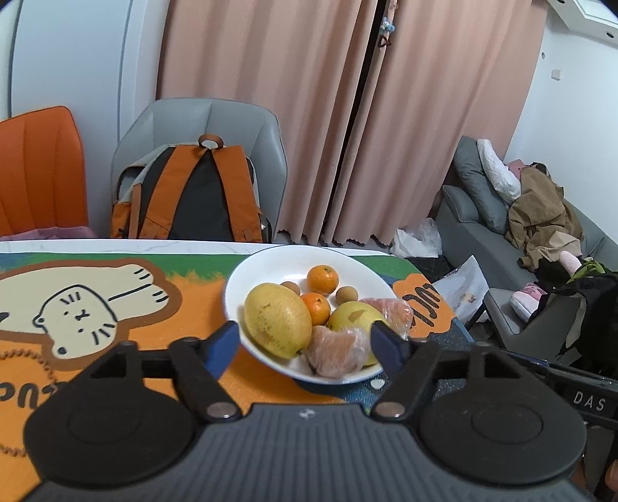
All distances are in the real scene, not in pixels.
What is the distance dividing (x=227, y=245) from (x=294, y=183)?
1.198 metres

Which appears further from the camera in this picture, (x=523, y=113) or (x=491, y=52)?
(x=523, y=113)

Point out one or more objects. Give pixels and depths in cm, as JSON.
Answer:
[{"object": "mango", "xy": [276, 319], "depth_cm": 24.8}, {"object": "patterned mat", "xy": [185, 309], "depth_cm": 30.5}, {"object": "white bowl", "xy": [270, 267], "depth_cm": 35.4}]

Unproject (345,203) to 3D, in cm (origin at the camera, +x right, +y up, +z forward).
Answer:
(23.6, 32.2, 167.7)

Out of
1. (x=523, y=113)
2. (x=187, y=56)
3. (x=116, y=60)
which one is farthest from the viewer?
(x=523, y=113)

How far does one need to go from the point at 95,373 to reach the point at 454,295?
5.242 feet

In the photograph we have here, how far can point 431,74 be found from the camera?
1265 mm

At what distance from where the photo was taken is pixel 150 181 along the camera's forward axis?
0.567 m

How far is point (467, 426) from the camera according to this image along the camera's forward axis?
0.048 meters

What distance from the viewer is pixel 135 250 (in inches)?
14.23

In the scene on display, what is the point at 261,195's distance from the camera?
0.680 m

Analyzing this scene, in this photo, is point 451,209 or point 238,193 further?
point 451,209

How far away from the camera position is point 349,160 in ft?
4.889

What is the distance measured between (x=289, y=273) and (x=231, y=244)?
11.7cm

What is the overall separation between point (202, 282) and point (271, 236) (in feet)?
1.199

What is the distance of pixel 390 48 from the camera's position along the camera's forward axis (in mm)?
1131

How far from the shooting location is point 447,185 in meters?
1.850

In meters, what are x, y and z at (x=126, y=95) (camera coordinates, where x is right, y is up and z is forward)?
(-0.562, 0.511, 0.668)
